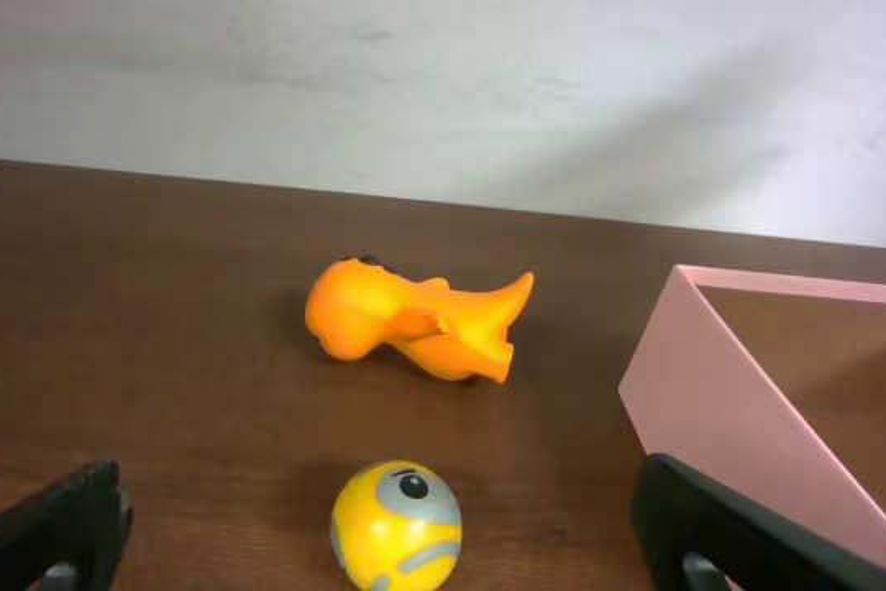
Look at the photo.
From the fingertips, how far forward (along the gripper axis) is the yellow ball (m)?
0.088m
From the fingertips, how far forward (along the gripper axis) is the orange toy (m)?
0.210m
Tell me how to nudge the arm so it's aiming right at the yellow ball. In m, please.
right 0.005m and down 0.104m
What left-right shift would put the TCP in line with the orange toy (m)?
right 0.034m
